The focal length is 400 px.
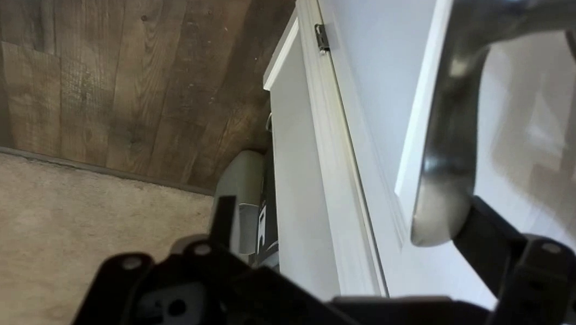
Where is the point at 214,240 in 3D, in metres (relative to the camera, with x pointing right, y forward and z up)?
(-0.022, 0.118, -0.024)

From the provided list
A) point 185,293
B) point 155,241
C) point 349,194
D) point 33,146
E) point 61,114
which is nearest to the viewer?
point 185,293

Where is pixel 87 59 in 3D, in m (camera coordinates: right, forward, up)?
(-0.580, 1.145, 0.299)

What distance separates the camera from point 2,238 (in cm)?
172.7

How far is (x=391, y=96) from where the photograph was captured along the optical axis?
53.4 cm

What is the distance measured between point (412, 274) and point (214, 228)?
337 mm

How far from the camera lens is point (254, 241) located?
1.314 metres

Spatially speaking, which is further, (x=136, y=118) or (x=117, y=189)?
(x=117, y=189)

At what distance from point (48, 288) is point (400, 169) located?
2.240 m

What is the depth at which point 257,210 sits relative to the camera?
119.2cm

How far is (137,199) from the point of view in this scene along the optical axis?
1593 millimetres

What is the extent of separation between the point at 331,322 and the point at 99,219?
5.886 feet

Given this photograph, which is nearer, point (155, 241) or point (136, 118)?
point (136, 118)

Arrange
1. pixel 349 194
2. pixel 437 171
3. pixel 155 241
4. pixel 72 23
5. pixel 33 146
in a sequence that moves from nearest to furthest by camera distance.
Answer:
pixel 437 171 → pixel 349 194 → pixel 72 23 → pixel 33 146 → pixel 155 241

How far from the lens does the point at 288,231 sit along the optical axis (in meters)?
0.768

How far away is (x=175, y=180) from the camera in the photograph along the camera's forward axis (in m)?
1.538

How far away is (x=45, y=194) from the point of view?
5.041 ft

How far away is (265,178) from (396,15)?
69.2 cm

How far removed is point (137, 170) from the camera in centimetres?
148.6

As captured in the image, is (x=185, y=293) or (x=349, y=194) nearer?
(x=185, y=293)

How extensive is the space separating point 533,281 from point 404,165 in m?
0.380

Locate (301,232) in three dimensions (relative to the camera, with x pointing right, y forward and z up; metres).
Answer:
(0.024, 0.698, -0.123)

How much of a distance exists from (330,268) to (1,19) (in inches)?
42.83
